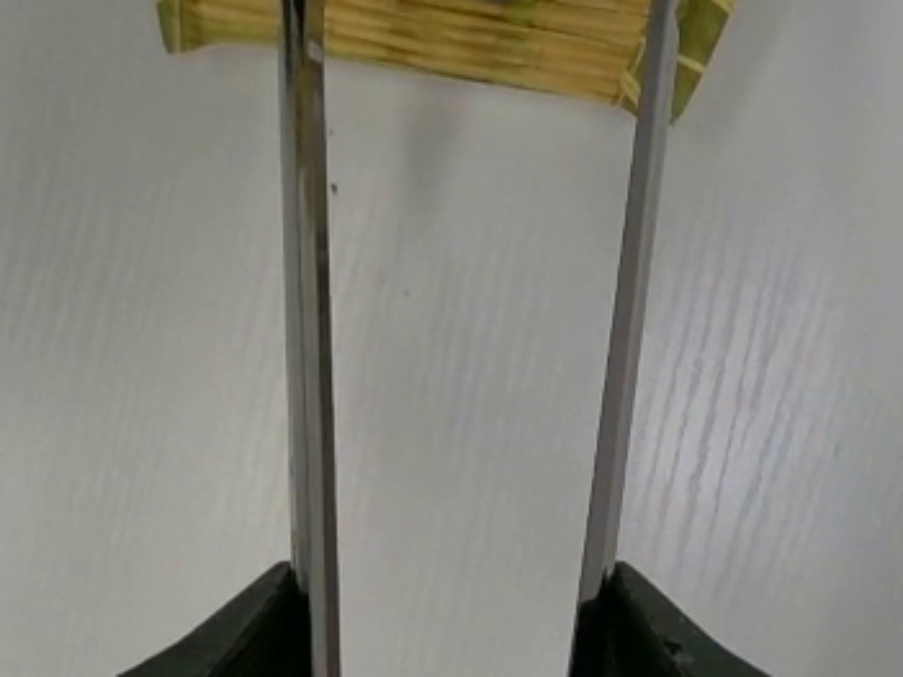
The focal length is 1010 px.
left or right from the gripper to the yellow woven tray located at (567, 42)	Right
